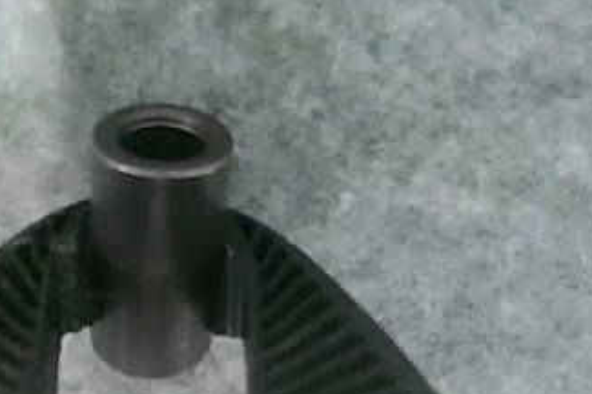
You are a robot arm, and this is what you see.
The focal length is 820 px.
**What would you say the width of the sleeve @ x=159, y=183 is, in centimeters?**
Looks like 1.8cm.

